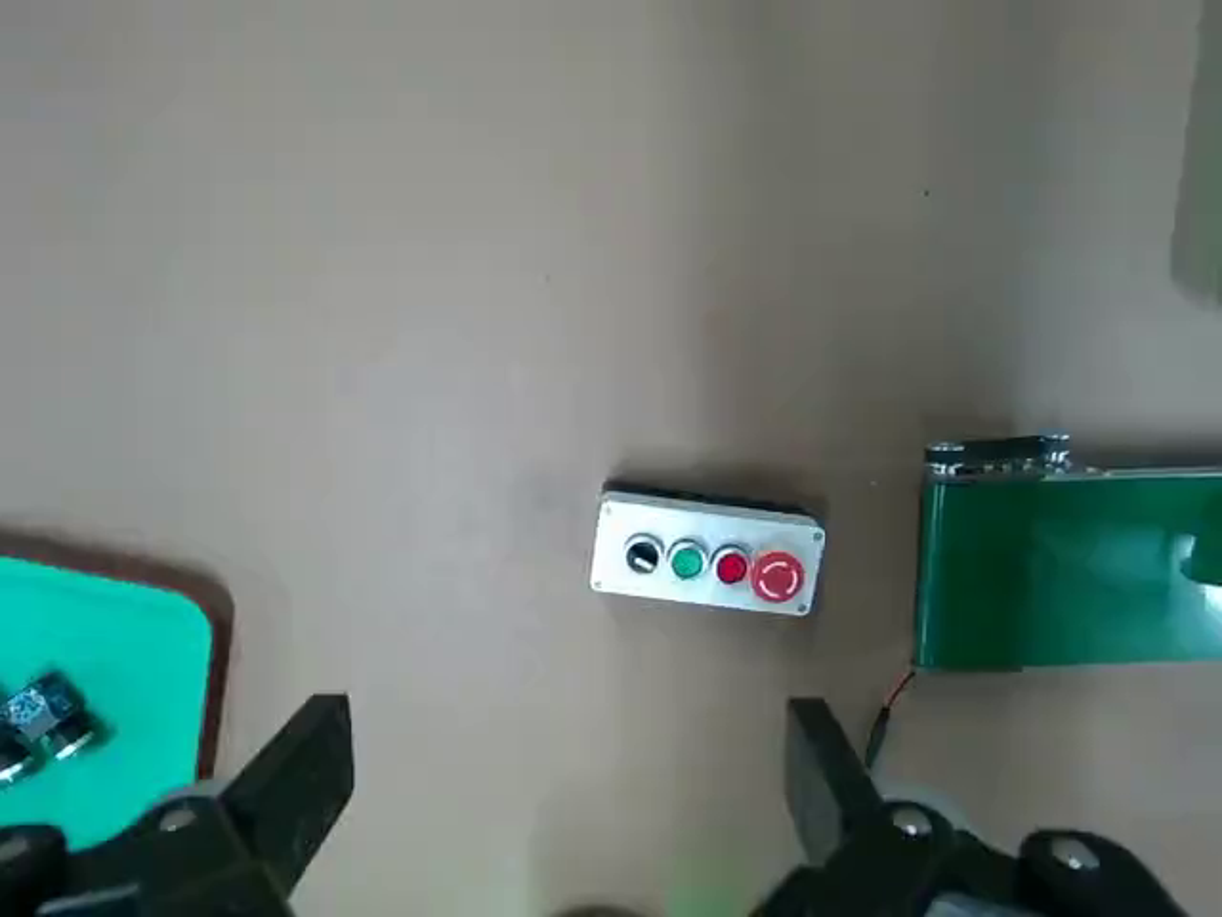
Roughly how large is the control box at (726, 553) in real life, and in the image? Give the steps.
Real size ~ 16.9 cm
Edges: (596, 538), (818, 565)
Apparent size = sqrt((818 - 596)**2 + (565 - 538)**2) = 224 px
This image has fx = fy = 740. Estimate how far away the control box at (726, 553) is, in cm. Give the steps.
Depth = focal length * real size / apparent size = 740 * 16.9 / 224 = 55.8 cm
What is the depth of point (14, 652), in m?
0.63
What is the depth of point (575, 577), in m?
0.63
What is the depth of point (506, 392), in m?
0.60
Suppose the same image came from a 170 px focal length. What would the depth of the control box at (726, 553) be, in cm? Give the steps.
Depth = focal length * real size / apparent size = 170 * 16.9 / 224 = 12.8 cm
